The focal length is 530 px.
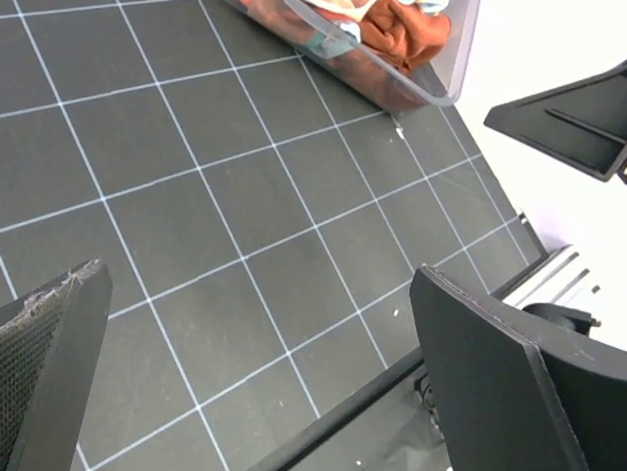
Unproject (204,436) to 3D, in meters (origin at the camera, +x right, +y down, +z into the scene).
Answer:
(-0.099, 0.181, 0.471)

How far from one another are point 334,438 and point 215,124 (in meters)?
0.36

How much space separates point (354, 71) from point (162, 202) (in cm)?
30.6

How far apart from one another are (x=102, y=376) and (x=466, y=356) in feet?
1.32

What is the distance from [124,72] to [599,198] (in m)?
0.69

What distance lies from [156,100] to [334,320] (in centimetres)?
31.0

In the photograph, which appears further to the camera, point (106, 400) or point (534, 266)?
point (534, 266)

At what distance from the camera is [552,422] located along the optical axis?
82 mm

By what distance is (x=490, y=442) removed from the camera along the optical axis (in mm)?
104

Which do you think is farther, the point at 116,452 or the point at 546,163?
the point at 546,163

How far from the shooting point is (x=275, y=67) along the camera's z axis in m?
0.66

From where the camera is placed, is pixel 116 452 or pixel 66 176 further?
pixel 66 176

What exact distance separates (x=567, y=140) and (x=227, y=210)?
0.34 metres

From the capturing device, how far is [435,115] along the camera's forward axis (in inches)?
31.03

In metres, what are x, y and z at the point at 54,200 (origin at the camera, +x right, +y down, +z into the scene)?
(-0.241, -0.032, 0.467)

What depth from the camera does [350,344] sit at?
0.58 meters

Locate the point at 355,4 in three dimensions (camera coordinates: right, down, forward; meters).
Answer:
(0.049, -0.272, 0.611)

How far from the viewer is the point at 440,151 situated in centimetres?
76.9

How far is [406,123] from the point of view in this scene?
74.9cm

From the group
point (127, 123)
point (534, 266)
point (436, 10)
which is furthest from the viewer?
point (534, 266)

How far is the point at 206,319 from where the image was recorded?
507 millimetres

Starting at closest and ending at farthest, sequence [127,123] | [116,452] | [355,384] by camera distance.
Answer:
[116,452]
[127,123]
[355,384]

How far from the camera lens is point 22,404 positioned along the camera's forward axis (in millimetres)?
94
